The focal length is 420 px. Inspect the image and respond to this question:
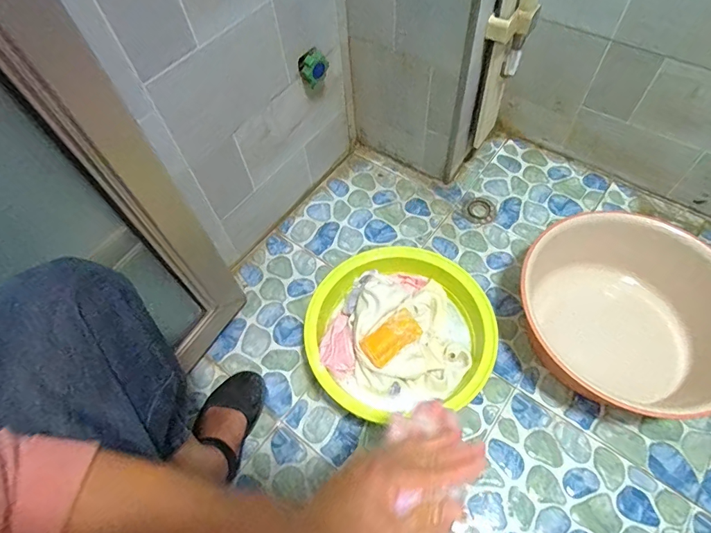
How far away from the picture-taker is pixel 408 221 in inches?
37.36

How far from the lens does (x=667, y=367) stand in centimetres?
72.7

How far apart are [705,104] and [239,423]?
1.063m

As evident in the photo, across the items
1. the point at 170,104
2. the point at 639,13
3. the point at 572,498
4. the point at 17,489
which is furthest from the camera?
the point at 639,13

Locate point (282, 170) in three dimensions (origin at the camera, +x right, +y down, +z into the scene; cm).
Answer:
(-15.5, -20.3, 88.9)

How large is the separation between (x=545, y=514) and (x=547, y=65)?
0.873 meters

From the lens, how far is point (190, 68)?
0.589m

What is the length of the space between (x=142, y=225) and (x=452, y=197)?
67.6 centimetres

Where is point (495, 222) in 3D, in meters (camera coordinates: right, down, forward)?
(0.315, -0.099, 0.943)

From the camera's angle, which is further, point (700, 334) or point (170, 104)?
point (700, 334)

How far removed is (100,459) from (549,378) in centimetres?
70.9

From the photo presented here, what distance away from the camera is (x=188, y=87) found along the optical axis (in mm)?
603

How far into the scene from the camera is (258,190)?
0.857 m

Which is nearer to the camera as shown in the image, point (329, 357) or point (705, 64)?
point (329, 357)

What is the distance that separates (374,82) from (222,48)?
388 millimetres

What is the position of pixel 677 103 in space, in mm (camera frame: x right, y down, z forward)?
(648, -329, 845)

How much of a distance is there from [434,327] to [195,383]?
0.456m

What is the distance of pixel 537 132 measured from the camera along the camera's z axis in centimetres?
102.5

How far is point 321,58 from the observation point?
77.4 cm

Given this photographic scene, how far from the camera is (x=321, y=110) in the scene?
0.890 metres

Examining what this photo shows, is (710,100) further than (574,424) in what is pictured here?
Yes

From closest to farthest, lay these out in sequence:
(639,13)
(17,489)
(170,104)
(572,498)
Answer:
(17,489), (170,104), (572,498), (639,13)

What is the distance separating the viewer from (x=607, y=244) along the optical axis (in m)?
0.774
